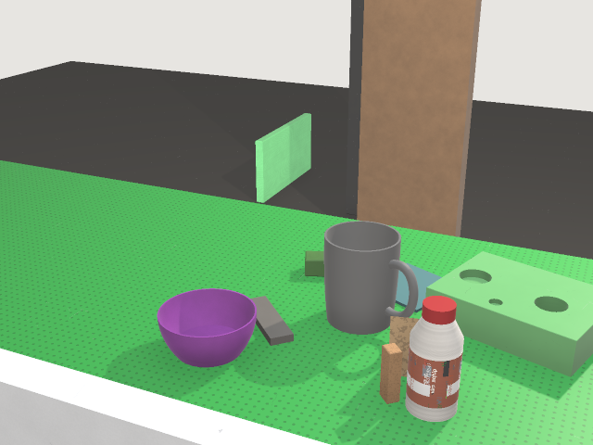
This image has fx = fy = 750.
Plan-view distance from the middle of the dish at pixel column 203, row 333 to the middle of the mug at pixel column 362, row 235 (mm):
179
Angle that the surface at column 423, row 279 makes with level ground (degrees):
0
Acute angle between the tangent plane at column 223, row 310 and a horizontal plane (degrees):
70
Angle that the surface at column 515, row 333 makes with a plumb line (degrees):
0
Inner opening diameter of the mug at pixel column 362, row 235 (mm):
80
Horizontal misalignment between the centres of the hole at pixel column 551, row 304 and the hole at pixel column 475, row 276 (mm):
94
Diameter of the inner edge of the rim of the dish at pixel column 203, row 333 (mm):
100
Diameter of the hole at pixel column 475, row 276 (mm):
37
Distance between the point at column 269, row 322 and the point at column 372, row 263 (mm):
138
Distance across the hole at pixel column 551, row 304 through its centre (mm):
36
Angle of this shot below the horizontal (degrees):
23
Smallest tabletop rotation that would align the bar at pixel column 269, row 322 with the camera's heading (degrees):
21
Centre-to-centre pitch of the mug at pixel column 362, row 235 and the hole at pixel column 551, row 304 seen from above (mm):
207
